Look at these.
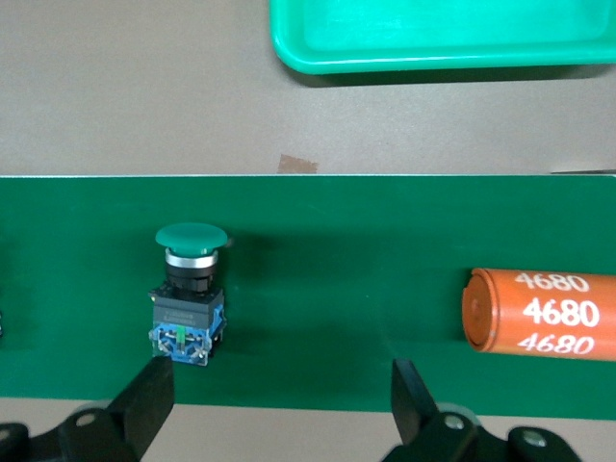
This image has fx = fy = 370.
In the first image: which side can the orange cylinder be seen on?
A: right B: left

A

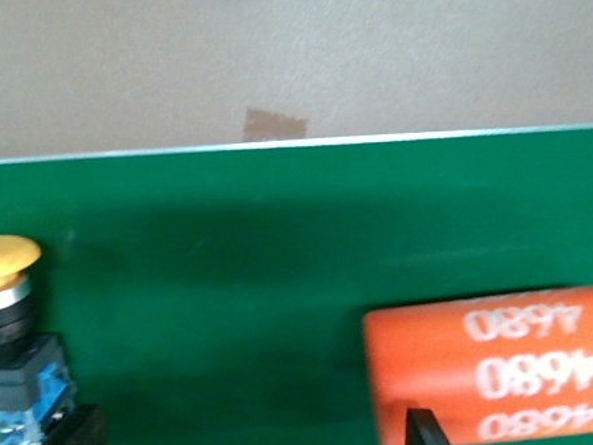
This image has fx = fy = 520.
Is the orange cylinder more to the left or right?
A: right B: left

A

